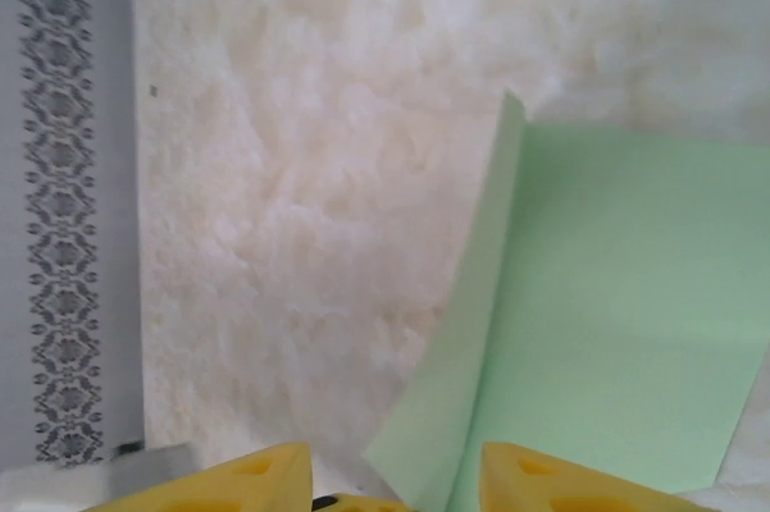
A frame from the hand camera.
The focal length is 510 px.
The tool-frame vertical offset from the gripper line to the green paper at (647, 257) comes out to 7 millimetres up.
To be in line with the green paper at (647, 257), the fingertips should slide 81 millimetres to the right.
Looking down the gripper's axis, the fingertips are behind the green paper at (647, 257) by 79 millimetres.
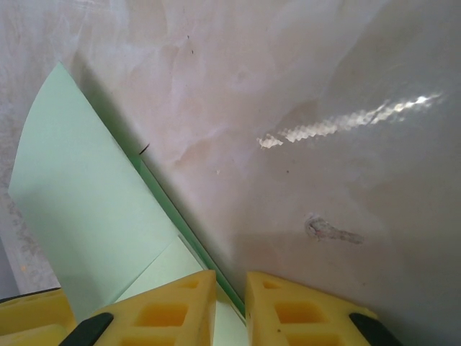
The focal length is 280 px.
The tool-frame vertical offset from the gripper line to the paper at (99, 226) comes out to 1 millimetre up.
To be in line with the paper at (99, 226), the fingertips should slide 56 millimetres to the left.
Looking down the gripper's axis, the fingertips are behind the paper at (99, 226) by 30 millimetres.
